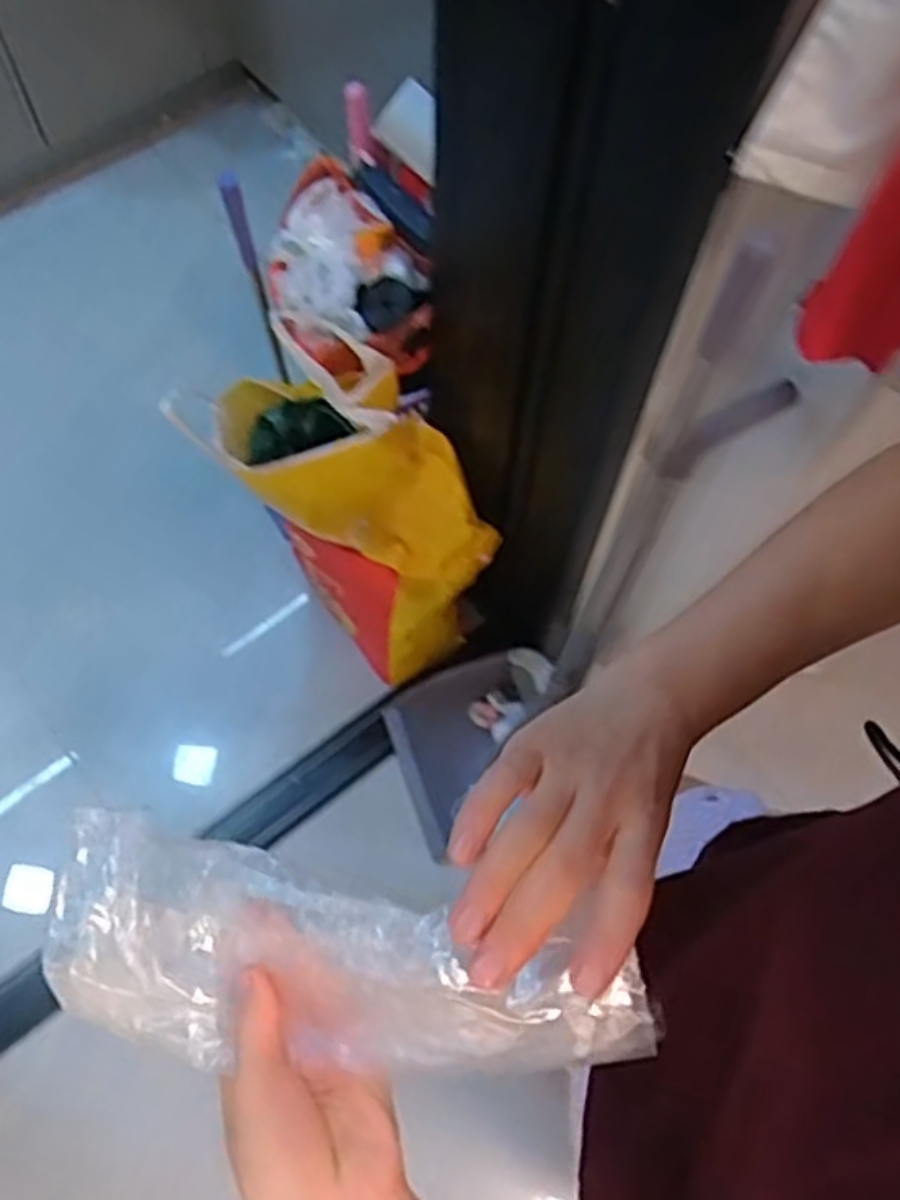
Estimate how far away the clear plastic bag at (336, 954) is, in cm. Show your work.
Opposite edges: (58, 879), (653, 1052)
Physical size ≈ 25.5 cm
Size in pixels = sqrt((653 - 58)^2 + (1052 - 879)^2) = 620 px
Focal length ≈ 940 px
Distance from the camera = focal length * physical size / size in pixels = 940 * 25.5 / 620 = 38.7 cm
